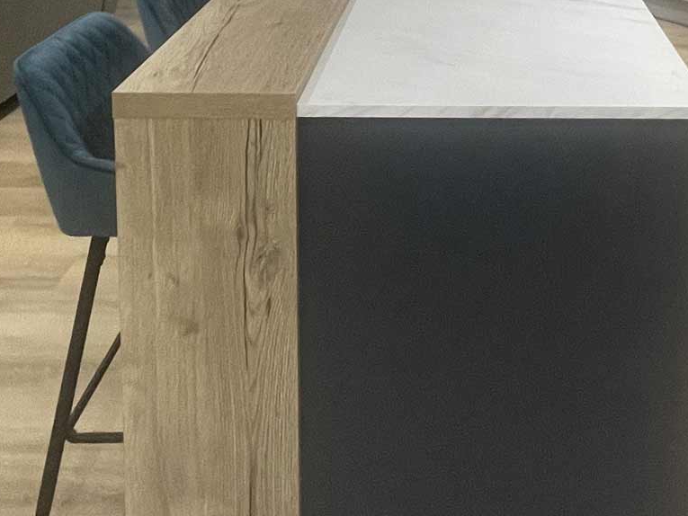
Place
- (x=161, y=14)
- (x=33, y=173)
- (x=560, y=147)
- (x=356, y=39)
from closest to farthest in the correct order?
(x=560, y=147), (x=356, y=39), (x=161, y=14), (x=33, y=173)

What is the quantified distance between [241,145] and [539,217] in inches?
17.0

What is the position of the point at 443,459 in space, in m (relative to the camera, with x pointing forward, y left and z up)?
(2.43, -0.15, -0.30)

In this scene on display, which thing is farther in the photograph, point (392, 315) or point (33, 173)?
point (33, 173)

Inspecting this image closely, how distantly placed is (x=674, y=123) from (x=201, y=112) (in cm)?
66

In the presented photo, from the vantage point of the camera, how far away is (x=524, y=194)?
2.33 metres

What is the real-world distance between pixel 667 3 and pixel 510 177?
627cm

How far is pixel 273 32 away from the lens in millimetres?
2662

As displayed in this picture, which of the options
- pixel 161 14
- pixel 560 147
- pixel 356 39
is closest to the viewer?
pixel 560 147

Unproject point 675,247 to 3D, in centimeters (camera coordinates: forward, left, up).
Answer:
(234, -47, 1)

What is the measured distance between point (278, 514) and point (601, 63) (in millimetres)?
857

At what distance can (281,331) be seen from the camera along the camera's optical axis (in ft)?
7.73

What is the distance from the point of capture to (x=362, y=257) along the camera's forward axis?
2.35 metres

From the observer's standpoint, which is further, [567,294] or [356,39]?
[356,39]

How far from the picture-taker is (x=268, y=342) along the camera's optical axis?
236 cm

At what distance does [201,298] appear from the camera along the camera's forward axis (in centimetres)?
233

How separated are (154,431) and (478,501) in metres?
0.49

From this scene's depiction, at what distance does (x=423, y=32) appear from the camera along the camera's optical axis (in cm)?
287

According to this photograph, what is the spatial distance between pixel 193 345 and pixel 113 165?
13.2 inches

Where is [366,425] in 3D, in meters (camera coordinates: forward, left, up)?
(2.42, -0.03, -0.24)

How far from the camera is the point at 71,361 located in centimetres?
272

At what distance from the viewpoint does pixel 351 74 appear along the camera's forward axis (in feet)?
8.24

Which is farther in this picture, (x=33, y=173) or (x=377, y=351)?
(x=33, y=173)
